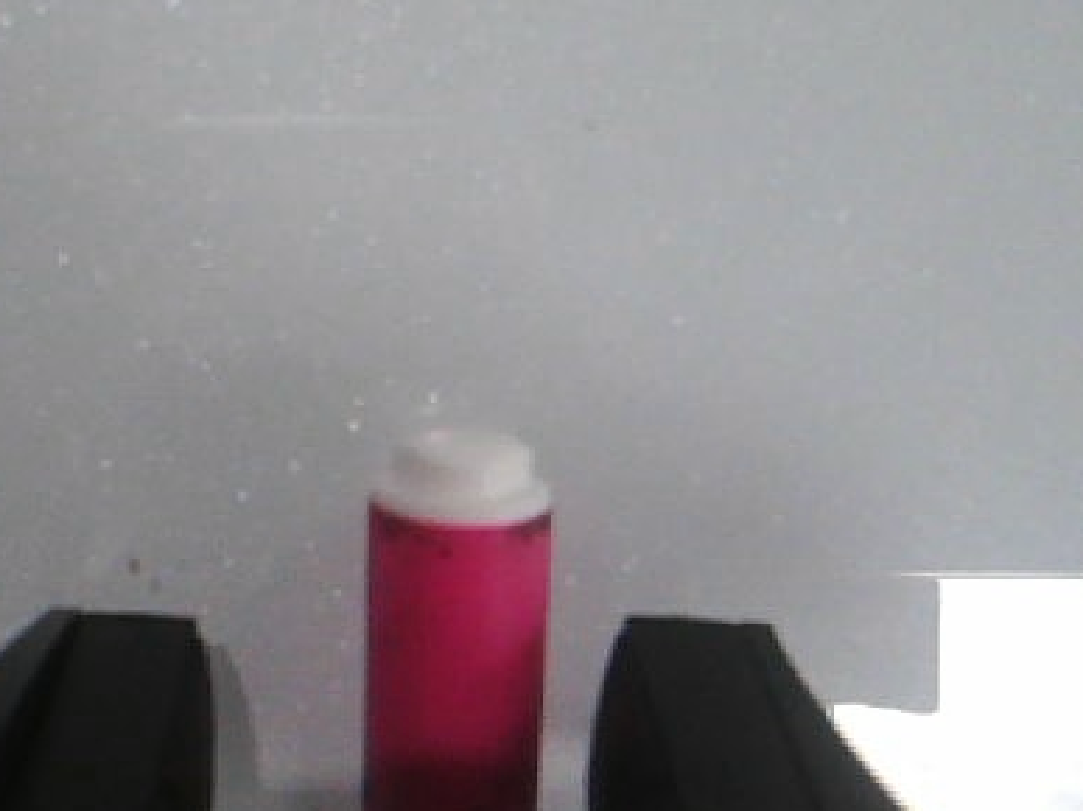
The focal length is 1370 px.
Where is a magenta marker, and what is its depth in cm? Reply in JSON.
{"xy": [460, 510], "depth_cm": 11.4}
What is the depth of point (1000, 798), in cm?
13.1
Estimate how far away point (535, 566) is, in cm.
11.7
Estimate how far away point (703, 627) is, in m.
0.113
